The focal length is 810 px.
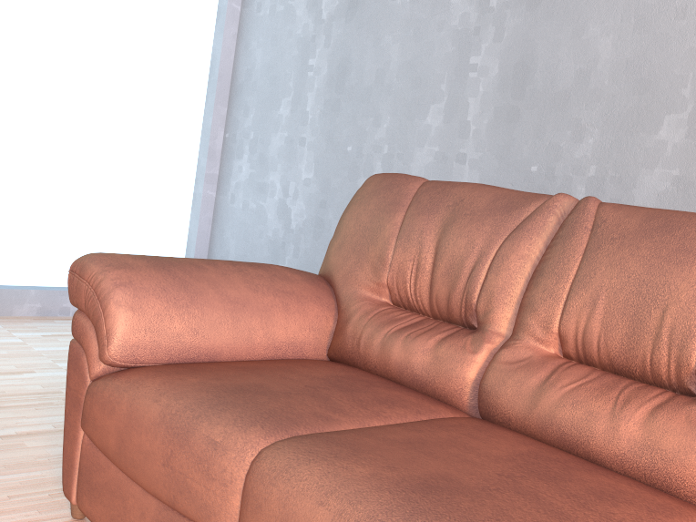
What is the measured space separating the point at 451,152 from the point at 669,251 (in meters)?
1.80

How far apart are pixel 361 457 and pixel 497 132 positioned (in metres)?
2.10

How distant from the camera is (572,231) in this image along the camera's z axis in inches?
72.0

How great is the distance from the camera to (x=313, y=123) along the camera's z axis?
4041mm

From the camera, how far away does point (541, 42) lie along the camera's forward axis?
3079mm

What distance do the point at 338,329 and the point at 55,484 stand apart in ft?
2.84

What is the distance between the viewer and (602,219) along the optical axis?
1813mm

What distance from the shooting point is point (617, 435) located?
1513 millimetres

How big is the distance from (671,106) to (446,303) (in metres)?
1.23

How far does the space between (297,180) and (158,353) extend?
2358 mm

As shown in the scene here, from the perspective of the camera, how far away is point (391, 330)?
6.59 ft

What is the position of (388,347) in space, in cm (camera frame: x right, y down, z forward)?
(10, 21, 196)

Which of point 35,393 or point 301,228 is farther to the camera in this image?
point 301,228

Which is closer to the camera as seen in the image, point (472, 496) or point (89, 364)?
point (472, 496)

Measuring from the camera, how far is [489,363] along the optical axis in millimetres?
1799

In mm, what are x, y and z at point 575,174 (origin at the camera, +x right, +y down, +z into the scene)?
(819, -311, 2940)

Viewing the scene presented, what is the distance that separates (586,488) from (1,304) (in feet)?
10.9

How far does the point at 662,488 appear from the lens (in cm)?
146

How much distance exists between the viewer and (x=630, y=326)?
1635 millimetres

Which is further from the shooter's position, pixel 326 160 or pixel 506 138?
pixel 326 160

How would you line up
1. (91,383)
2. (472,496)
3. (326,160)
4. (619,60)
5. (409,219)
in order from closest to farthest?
1. (472,496)
2. (91,383)
3. (409,219)
4. (619,60)
5. (326,160)

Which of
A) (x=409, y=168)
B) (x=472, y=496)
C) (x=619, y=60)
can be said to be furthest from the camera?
(x=409, y=168)

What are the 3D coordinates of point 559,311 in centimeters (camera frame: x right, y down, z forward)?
(46, 11, 175)
